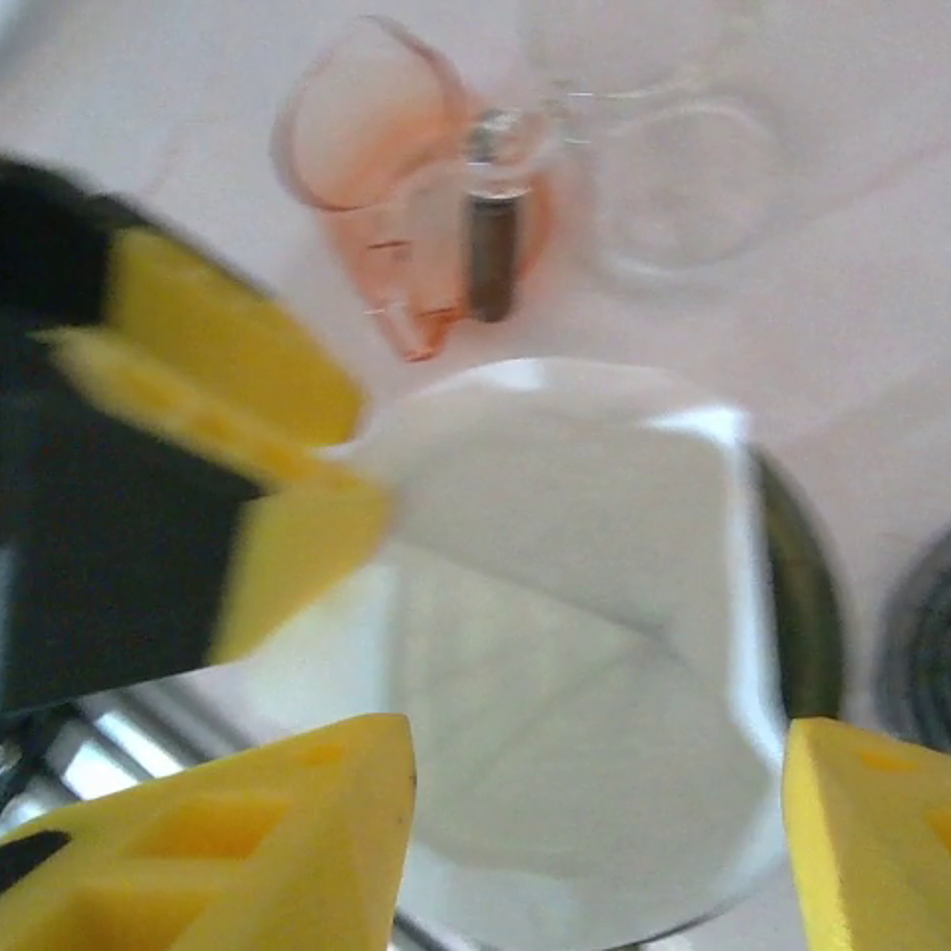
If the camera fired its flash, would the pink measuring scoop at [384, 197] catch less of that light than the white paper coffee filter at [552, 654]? yes
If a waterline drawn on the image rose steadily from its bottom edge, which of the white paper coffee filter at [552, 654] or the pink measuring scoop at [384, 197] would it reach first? the white paper coffee filter
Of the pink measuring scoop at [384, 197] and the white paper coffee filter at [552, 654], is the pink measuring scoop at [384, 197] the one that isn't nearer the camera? yes
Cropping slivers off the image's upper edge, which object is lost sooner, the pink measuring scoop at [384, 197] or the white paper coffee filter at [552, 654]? the pink measuring scoop
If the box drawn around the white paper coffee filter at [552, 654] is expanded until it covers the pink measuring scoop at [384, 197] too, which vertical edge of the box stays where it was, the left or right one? right
